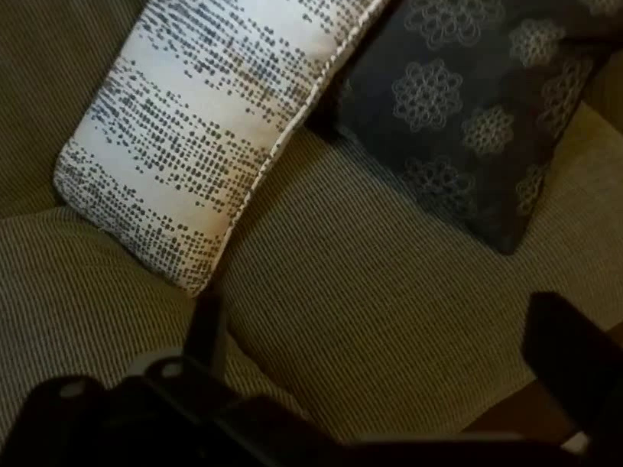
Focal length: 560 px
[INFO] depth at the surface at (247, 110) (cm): 62.0
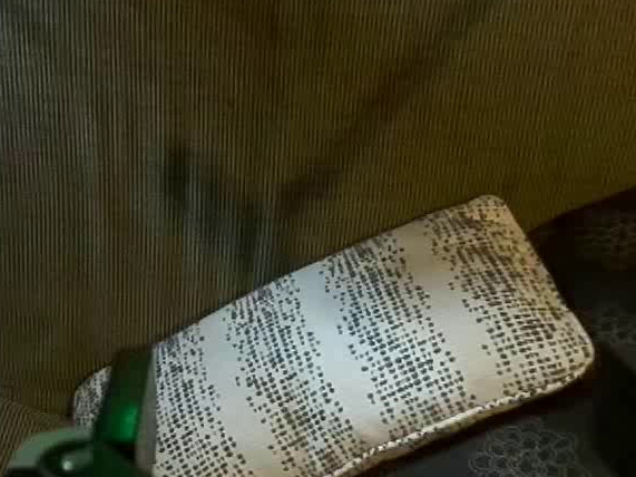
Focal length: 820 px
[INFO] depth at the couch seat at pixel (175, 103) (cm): 85.9
